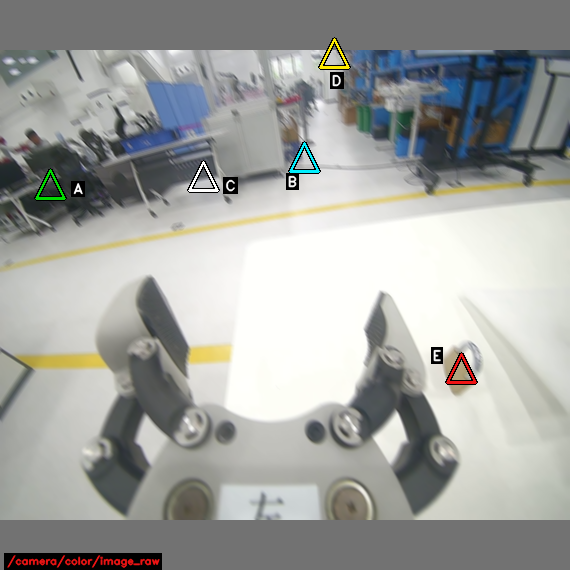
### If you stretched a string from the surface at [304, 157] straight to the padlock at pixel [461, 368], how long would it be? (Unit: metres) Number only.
3.83

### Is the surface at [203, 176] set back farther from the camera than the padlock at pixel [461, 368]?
Yes.

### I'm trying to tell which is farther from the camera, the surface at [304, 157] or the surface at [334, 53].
surface at [334, 53]

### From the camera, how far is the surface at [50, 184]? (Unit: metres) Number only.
3.16

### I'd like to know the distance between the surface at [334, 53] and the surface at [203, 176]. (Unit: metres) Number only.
5.73

